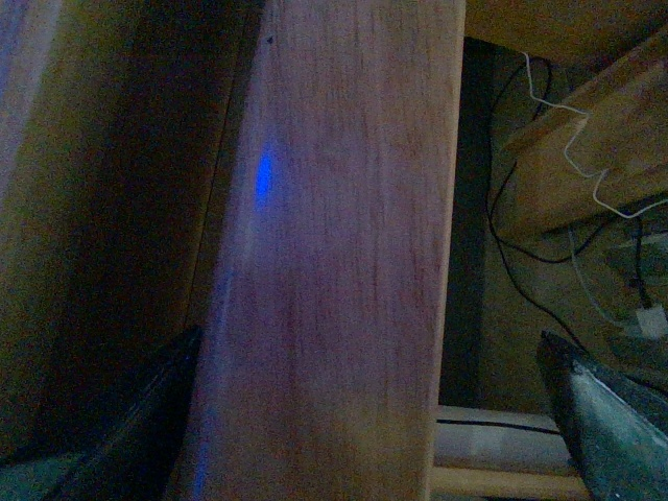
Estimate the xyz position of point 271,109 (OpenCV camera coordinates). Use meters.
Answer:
(-0.012, -0.030, 0.084)

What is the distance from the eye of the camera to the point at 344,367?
3.15 inches

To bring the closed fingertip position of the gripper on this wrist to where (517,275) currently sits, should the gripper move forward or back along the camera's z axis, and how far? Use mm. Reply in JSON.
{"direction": "forward", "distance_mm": 895}

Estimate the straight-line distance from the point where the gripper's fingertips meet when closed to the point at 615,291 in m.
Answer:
0.823

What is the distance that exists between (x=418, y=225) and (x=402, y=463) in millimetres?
46

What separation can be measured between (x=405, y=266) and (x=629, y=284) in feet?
2.689

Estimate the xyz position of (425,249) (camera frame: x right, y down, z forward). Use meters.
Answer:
(0.018, -0.001, 0.084)

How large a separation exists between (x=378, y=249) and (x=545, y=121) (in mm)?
967

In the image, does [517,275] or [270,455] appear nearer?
[270,455]

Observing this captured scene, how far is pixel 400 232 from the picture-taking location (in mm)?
84

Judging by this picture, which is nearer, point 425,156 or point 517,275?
point 425,156

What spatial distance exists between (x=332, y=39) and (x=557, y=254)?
3.069 feet

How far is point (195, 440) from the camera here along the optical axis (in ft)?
0.256

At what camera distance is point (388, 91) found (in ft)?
0.285

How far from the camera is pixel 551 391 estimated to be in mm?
96

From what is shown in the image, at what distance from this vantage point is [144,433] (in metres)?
0.073

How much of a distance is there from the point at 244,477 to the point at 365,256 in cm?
4.7

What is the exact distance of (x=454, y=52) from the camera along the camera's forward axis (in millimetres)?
89

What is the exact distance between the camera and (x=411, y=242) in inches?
3.30

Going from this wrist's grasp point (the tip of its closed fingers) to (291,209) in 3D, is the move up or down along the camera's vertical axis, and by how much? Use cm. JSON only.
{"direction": "up", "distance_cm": 3.1}

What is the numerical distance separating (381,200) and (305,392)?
0.040 m

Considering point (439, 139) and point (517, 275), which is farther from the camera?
point (517, 275)

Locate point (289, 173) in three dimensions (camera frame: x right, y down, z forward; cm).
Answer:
(-0.9, -1.6, 8.3)

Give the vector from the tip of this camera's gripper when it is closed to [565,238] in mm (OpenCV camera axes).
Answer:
(483, -60, 777)

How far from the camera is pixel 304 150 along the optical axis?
3.30 inches
